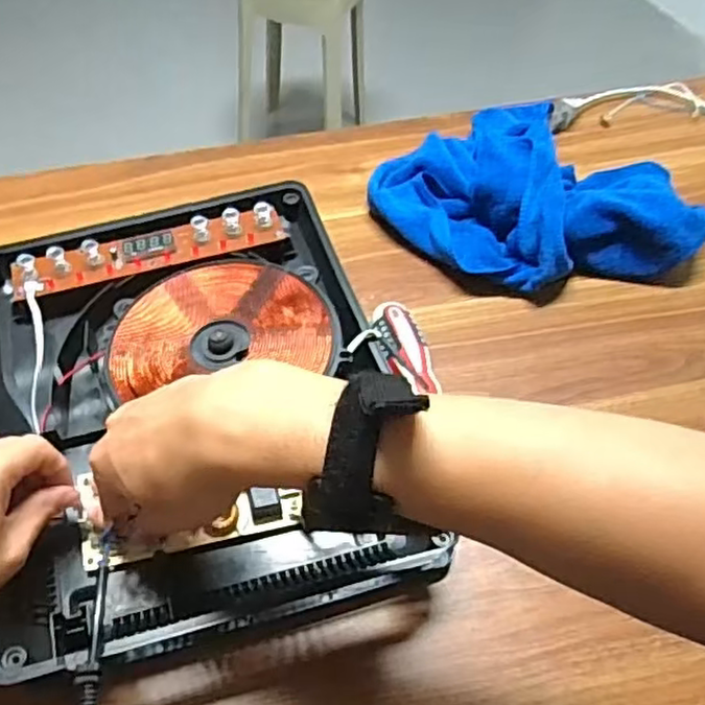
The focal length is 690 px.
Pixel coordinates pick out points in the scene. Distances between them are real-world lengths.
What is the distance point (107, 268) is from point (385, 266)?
9.32 inches

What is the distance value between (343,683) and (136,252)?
34.4 cm

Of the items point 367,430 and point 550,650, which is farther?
point 550,650

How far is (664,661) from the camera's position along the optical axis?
16.11 inches

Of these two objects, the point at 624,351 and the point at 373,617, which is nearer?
the point at 373,617

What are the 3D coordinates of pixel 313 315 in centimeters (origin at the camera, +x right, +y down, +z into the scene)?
(-2.8, -2.4, 48.0)

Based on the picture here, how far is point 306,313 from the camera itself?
1.577ft

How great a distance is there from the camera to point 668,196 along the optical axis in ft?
2.083

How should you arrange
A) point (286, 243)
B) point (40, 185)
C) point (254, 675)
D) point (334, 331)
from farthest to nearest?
1. point (40, 185)
2. point (286, 243)
3. point (334, 331)
4. point (254, 675)

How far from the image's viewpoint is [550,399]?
21.41 inches

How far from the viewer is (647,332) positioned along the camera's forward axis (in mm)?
585

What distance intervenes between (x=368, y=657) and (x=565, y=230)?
1.260ft

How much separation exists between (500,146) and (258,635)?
45.2 centimetres

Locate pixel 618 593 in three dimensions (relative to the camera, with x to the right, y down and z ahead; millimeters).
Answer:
(97, 89, 255)

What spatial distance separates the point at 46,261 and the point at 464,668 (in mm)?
407

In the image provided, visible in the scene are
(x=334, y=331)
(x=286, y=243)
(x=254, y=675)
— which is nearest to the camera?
(x=254, y=675)

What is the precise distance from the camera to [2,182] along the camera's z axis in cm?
67.2

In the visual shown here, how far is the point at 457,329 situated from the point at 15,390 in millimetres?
338

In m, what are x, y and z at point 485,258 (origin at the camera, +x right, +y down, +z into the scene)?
(0.107, -0.075, 0.598)

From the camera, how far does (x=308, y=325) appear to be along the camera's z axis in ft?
1.556

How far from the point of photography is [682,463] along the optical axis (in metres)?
0.243

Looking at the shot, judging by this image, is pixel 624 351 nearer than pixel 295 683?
No

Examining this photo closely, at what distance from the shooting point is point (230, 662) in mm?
392
